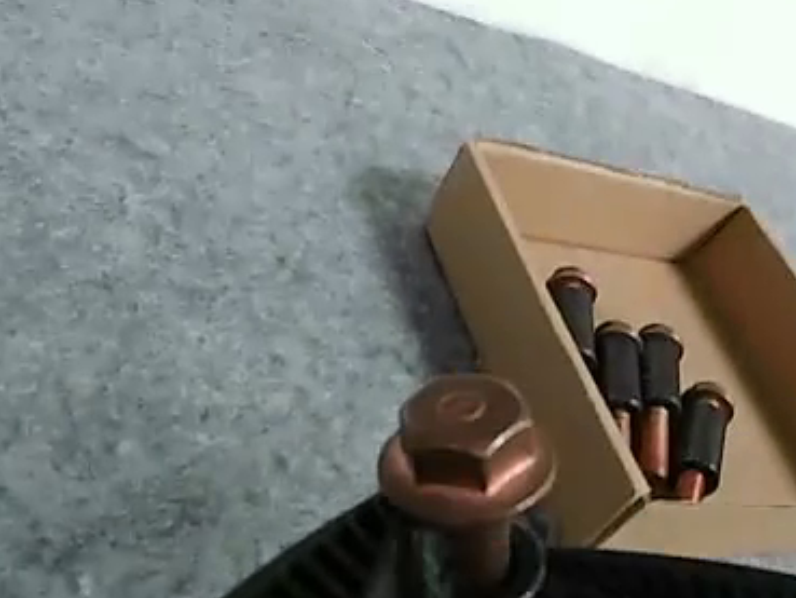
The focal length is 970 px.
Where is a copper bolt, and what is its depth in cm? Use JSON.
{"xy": [464, 465], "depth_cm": 11.1}
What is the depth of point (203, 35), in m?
0.391
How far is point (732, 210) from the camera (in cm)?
43.9
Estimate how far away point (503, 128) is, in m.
0.461
